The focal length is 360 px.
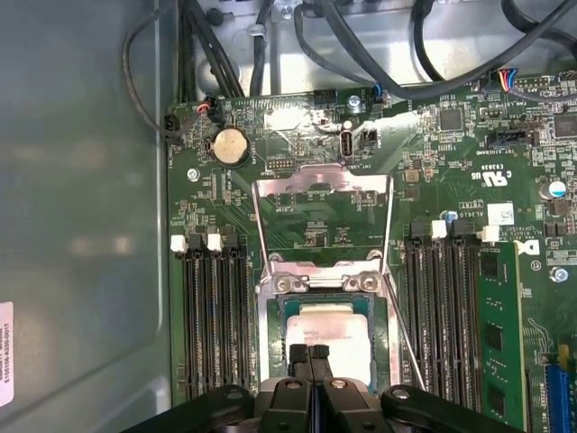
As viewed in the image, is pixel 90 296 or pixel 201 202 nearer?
pixel 90 296

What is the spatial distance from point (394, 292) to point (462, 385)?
0.192 ft

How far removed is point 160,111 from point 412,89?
0.14 metres

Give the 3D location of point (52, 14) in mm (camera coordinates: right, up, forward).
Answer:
(-84, 74, 127)

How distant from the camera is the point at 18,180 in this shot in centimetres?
11.0

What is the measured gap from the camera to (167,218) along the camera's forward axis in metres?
0.21

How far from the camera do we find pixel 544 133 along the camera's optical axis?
0.617 ft

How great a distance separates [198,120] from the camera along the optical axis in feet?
0.69

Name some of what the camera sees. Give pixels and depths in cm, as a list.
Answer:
- cover (320, 181): 20.1 cm

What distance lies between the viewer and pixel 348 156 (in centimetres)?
19.9

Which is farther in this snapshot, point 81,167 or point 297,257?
point 297,257

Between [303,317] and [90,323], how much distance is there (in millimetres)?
96

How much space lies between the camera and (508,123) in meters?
0.19

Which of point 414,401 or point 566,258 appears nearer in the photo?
point 414,401

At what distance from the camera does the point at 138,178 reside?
7.30 inches

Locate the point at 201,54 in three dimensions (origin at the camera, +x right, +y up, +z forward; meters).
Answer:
(-0.054, 0.107, 0.229)

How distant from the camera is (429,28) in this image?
0.694 feet

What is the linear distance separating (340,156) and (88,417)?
0.552 ft
